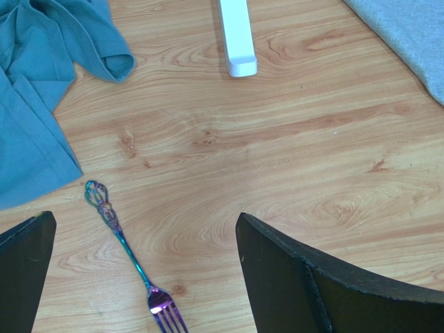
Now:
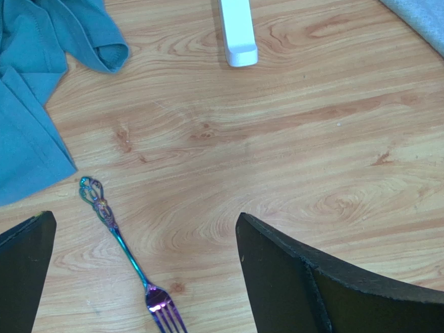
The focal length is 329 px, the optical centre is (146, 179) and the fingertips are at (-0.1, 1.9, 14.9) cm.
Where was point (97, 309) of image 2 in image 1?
[100, 310]
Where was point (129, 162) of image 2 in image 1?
[134, 167]
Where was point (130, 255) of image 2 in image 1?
[133, 257]
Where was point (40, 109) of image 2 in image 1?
[48, 115]
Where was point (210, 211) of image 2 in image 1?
[211, 215]
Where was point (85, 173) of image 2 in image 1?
[90, 177]
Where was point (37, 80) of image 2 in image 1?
[46, 88]
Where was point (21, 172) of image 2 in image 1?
[29, 175]
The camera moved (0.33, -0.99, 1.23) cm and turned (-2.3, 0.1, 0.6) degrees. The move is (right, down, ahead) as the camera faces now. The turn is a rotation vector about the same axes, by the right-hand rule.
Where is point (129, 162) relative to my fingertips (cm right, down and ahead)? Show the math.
Match in image 1: (134, 167)
Lens distortion: small
Without the rotation = (134, 167) rotated by (2.3, -0.1, -0.6) degrees = (133, 154)
Parallax in y = 154 - 162 = -8 px, too small to triangulate
Depth by eye ~ 35.9 cm
Right of the camera = (x - centre x) * depth / focal length = (129 - 146) * 35.9 / 329 = -1.9 cm
Down from the camera = (y - centre y) * depth / focal length = (162 - 179) * 35.9 / 329 = -1.9 cm
Offset = (right, down, depth) - fingertips = (-1.9, -1.9, 35.9) - (-0.1, 1.9, 14.9) = (-1.8, -3.8, 21.0) cm
Between the fingers? no
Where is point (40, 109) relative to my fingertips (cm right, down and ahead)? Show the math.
Match in image 1: (48, 115)
Lens distortion: small
Without the rotation = (48, 115) rotated by (2.3, -0.1, -0.6) degrees = (46, 102)
Parallax in y = 102 - 109 = -7 px, too small to triangulate
Depth by eye ~ 35.7 cm
Right of the camera ~ -11.7 cm
Down from the camera ~ -7.6 cm
Offset = (right, down, depth) - fingertips = (-11.7, -7.6, 35.7) - (-0.1, 1.9, 14.9) = (-11.6, -9.5, 20.8) cm
Between the fingers? no
